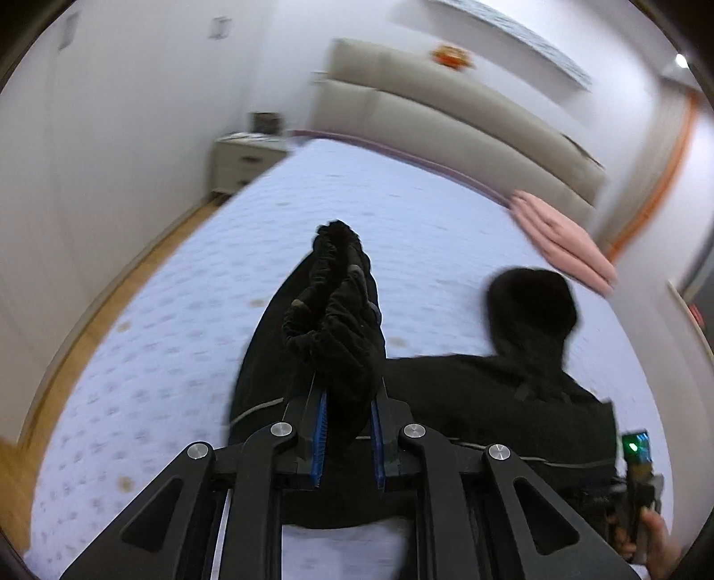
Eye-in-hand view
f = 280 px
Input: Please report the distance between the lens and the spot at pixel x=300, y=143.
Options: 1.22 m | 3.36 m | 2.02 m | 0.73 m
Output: 1.22 m
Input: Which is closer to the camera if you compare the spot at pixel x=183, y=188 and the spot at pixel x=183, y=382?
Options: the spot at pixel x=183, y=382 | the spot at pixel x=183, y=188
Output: the spot at pixel x=183, y=382
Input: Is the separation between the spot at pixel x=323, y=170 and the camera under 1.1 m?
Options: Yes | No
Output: Yes
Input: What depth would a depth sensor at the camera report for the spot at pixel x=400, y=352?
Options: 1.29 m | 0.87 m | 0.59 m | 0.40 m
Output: 0.40 m
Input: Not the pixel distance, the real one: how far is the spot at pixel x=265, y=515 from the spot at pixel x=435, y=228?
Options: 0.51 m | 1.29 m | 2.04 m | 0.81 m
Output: 0.81 m
